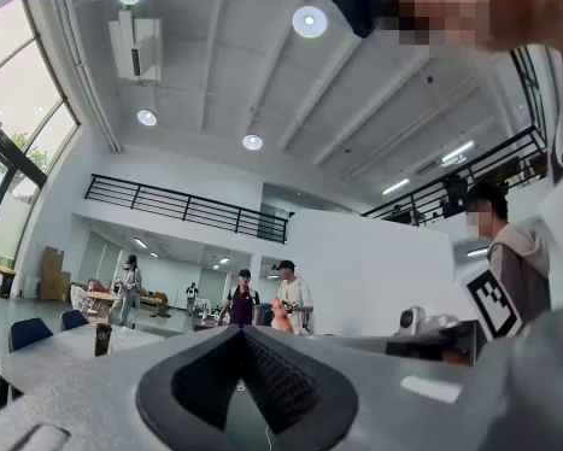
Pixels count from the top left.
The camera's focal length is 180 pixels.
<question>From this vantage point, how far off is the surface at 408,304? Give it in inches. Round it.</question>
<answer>Around 86 inches.</answer>
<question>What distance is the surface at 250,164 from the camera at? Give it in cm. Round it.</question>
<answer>Roughly 582 centimeters.</answer>
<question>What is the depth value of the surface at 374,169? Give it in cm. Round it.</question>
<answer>Looks like 678 centimeters.</answer>
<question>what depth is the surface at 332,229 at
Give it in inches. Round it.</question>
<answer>Its depth is about 151 inches.</answer>
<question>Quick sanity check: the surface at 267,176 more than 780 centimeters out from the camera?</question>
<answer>no</answer>
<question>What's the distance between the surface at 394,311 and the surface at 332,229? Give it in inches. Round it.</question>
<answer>They're about 78 inches apart.</answer>
